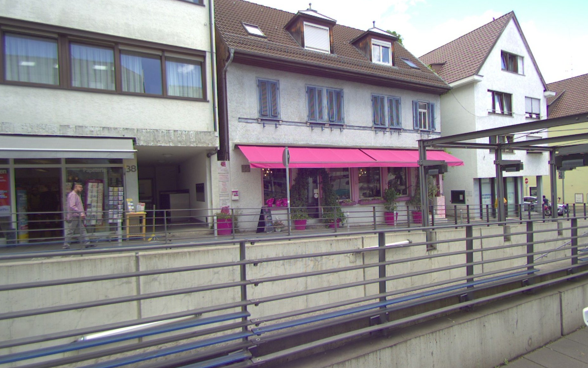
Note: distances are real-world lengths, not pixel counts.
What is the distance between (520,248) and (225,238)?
867 cm

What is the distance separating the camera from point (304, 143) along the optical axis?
13361 mm

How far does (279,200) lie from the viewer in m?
13.2

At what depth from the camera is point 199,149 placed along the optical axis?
39.5 ft

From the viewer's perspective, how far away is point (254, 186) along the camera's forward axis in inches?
493

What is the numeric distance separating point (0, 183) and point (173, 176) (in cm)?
990

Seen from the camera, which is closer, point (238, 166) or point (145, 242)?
point (145, 242)

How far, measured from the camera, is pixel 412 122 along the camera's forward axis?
16.8 meters

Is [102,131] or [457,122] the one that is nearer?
[102,131]

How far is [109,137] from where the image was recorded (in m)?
9.06

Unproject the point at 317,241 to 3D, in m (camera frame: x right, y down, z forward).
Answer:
(0.76, 1.78, 10.10)

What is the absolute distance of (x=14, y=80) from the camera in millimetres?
9144

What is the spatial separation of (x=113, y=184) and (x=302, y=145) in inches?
279

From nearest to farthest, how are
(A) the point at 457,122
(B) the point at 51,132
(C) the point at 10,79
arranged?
1. (B) the point at 51,132
2. (C) the point at 10,79
3. (A) the point at 457,122

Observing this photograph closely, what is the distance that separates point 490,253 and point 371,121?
9.07m

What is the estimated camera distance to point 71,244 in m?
8.29

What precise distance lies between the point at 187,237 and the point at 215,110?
4565 millimetres

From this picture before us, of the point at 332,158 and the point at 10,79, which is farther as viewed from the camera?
the point at 332,158

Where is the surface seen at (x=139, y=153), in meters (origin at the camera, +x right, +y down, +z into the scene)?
(-6.20, -1.19, 12.56)

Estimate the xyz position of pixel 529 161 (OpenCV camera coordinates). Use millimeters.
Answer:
(17012, -1543, 22367)

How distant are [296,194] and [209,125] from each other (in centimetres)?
441

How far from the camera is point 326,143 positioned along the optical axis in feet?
46.1

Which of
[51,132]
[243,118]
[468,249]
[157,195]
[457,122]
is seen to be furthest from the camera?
[457,122]
